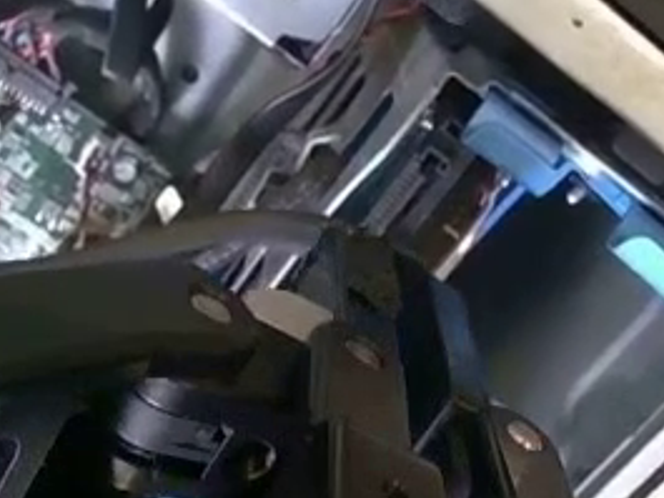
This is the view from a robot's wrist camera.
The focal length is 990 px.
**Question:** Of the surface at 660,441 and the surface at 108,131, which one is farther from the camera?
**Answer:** The farther one is the surface at 108,131.

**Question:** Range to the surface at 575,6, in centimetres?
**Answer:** Roughly 14.4 cm from the viewpoint.

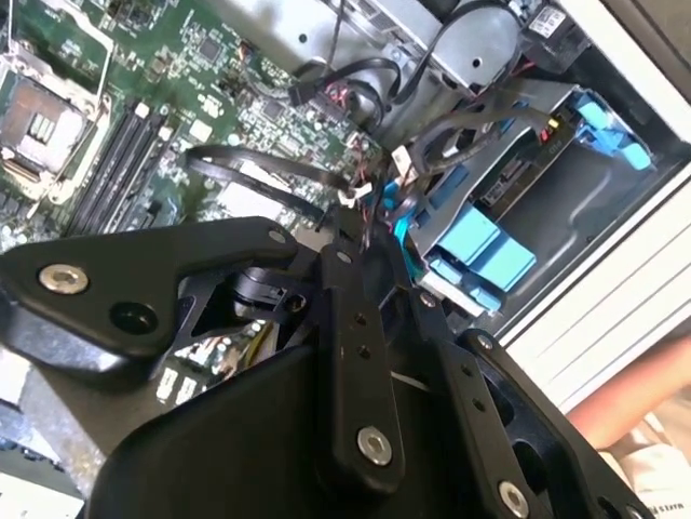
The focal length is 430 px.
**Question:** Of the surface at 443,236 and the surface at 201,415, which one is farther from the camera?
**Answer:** The farther one is the surface at 443,236.

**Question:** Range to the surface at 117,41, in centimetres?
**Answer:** Roughly 29.5 cm from the viewpoint.

